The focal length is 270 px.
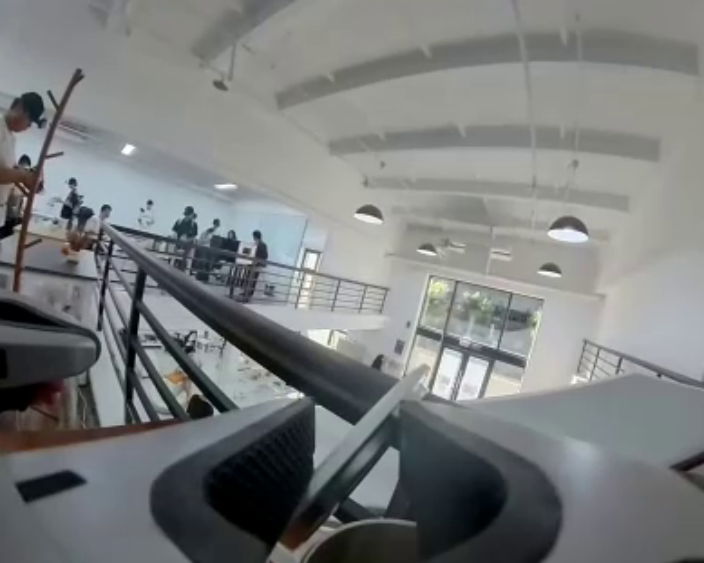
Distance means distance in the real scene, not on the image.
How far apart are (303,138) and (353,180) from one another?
154.0 cm

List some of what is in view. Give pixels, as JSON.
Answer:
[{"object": "lid", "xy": [362, 451]}]

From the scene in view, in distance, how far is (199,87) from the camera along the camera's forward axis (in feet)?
12.685

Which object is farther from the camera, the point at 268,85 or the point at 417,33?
the point at 268,85

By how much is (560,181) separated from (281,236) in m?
5.992

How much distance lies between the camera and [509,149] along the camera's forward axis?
3.627m

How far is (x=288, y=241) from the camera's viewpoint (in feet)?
21.060

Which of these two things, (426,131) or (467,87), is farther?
(426,131)

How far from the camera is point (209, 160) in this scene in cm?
455.8

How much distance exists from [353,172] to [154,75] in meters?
4.530

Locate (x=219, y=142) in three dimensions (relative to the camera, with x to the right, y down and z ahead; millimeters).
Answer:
(-2511, -2618, 4527)

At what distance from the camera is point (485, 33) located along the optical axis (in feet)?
6.854

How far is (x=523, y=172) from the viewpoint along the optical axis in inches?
170.88

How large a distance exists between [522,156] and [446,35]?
252.0 centimetres

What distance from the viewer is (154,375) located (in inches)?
34.73

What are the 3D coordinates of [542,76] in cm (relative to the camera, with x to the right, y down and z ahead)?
(217.1, -232.5, 226.4)

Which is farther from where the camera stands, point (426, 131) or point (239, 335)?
point (426, 131)

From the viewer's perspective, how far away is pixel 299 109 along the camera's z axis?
179.99 inches
